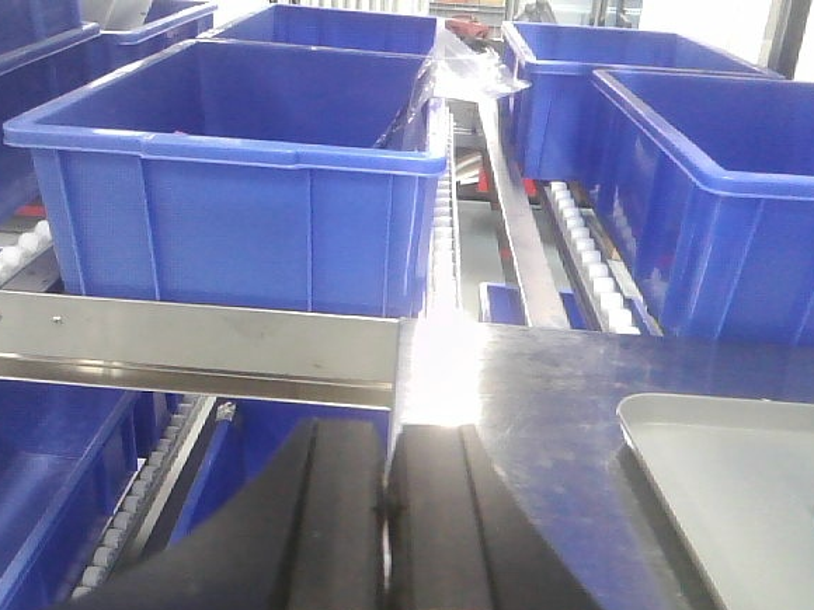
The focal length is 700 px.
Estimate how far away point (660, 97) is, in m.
0.839
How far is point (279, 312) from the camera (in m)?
0.608
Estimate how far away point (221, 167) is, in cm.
53.2
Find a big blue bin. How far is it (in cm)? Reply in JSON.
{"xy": [218, 174], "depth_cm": 53.6}
